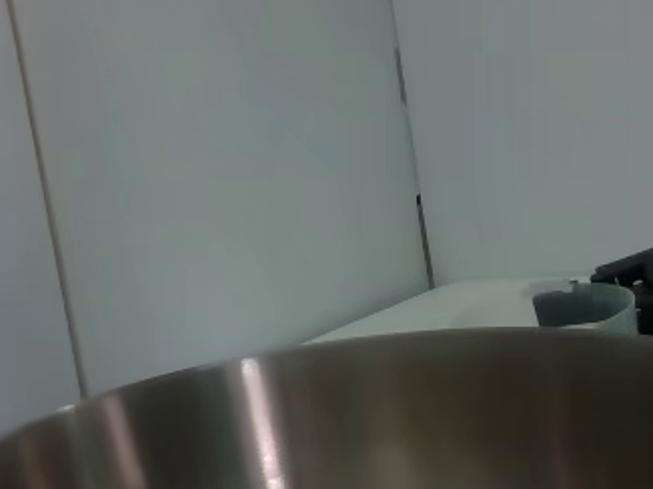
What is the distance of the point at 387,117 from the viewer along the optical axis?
3.345 ft

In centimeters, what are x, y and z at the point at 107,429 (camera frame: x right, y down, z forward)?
(-6.9, 5.9, 37.9)

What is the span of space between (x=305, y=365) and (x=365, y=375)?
20 mm

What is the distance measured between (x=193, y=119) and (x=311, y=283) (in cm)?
16.9

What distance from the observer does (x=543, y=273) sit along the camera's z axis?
3.265 ft

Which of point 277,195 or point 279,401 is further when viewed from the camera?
point 277,195

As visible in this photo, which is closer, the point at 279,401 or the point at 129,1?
the point at 279,401

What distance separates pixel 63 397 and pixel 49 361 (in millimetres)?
25

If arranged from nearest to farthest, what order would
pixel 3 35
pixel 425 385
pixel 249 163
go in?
1. pixel 425 385
2. pixel 3 35
3. pixel 249 163

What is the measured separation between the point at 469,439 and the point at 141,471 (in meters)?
0.104

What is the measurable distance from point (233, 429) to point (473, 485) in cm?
7.9

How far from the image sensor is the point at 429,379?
400 millimetres

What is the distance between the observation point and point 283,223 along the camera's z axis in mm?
912

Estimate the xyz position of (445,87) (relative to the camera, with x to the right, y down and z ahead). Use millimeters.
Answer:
(96, -128, 1014)

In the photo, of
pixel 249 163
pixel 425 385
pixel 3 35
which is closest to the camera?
pixel 425 385

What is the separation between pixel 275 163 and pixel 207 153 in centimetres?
7.1

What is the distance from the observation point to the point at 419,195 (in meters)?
1.048

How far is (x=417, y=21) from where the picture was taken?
3.336ft

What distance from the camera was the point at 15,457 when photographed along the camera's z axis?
349mm

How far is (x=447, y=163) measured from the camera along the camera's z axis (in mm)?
1028

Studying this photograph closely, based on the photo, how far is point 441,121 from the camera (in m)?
1.024

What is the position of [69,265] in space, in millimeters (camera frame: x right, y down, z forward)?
(-160, 13, 751)

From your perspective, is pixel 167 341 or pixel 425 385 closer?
pixel 425 385
